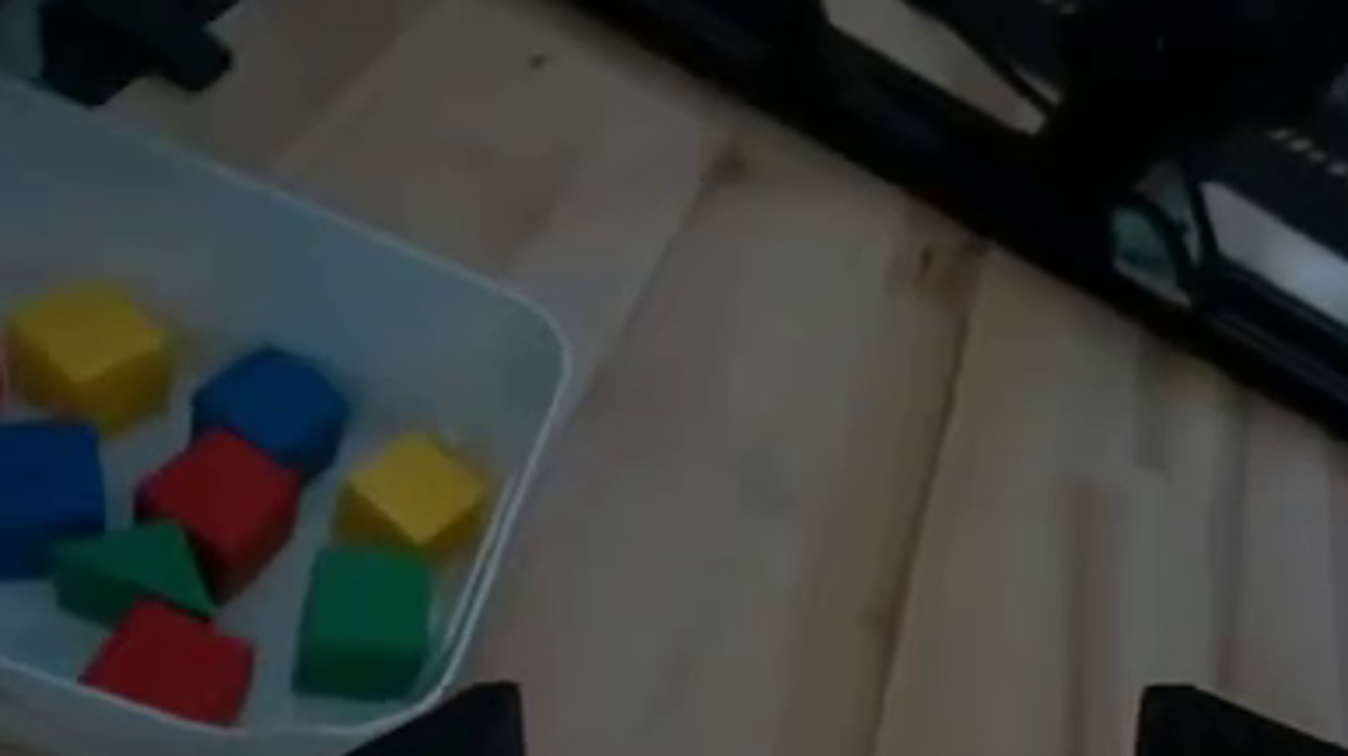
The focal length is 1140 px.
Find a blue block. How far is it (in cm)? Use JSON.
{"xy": [33, 481], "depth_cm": 28.9}
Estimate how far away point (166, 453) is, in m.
0.33
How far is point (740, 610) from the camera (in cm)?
38.9
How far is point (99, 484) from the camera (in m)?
0.30
